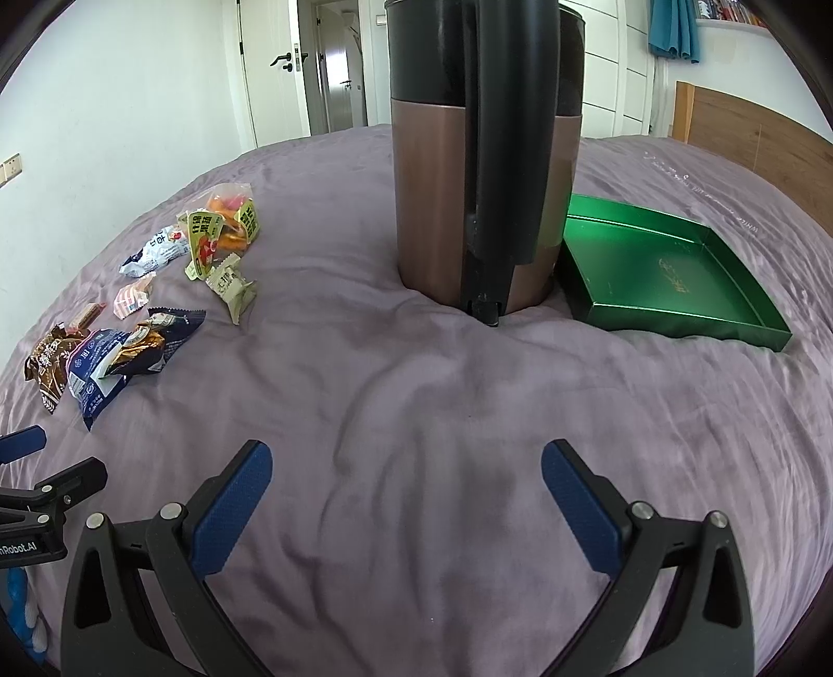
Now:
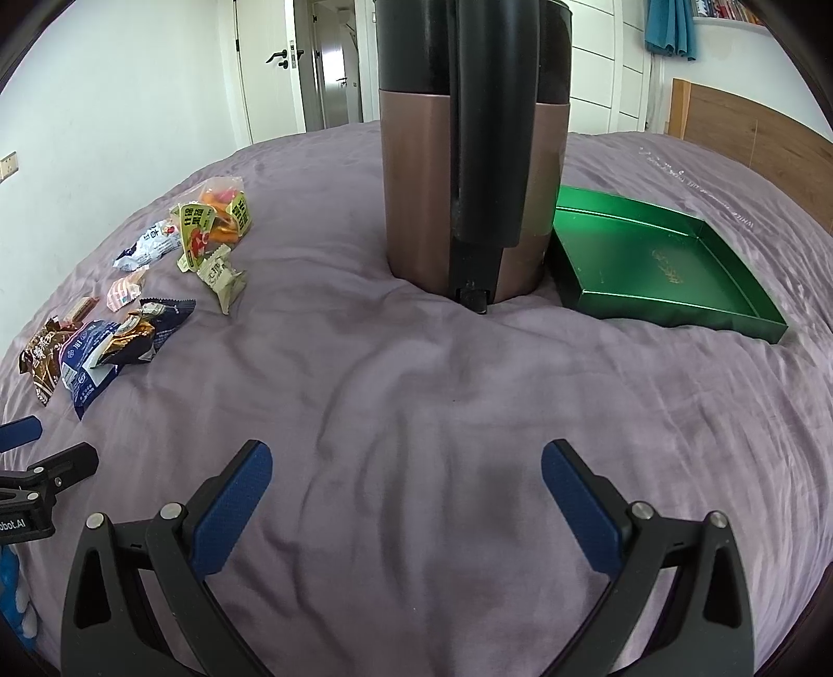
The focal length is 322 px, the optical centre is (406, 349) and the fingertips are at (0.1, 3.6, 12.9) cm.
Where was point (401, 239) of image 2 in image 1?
[413, 252]
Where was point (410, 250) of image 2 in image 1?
[423, 262]
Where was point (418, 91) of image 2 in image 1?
[433, 102]
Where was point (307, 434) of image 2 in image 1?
[325, 450]
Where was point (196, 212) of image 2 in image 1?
[204, 220]
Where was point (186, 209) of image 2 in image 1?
[194, 217]
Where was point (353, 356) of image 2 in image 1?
[368, 371]
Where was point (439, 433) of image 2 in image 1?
[455, 449]
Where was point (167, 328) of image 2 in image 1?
[177, 338]
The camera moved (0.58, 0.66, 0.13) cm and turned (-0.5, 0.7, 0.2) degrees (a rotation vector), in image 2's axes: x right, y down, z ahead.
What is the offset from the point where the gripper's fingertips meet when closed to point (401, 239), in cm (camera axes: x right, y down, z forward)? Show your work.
In image 1: (413, 252)
Lens distortion: small
Corrected for the turn = (413, 252) rotated by (0.5, -0.7, -0.2) degrees = (409, 249)
Shift in y = 249 − 239 = 10 px
Pixels from centre = 249 − 349 = -100 px
Depth = (focal length × move down − pixels from centre × move ahead) / shift = (322 × 0.66 − (-100) × 0.13) / 10 = (212.52 − (-13)) / 10 = 225.52 / 10 = 22.6 cm
Right of the camera ≈ -0.4 cm
Down from the camera ≈ -8.0 cm
From the fingertips = (right, down, depth) − fingertips = (-0.4, -8.0, 22.6) − (0.1, 3.6, 12.9) = (-0.5, -11.6, 9.7) cm
Is that point where the fingertips would close? no
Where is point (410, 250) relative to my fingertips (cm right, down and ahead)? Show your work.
In image 1: (423, 262)
Lens distortion: small
Corrected for the turn = (423, 262) rotated by (0.5, -0.7, -0.2) degrees = (419, 259)
Shift in x = 419 − 410 = 9 px, too small to triangulate
Estimated depth ≈ 22.5 cm
Right of the camera ≈ 0.3 cm
Down from the camera ≈ -7.2 cm
From the fingertips = (right, down, depth) − fingertips = (0.3, -7.2, 22.5) − (0.1, 3.6, 12.9) = (0.2, -10.8, 9.6) cm
Is that point where the fingertips would close? no
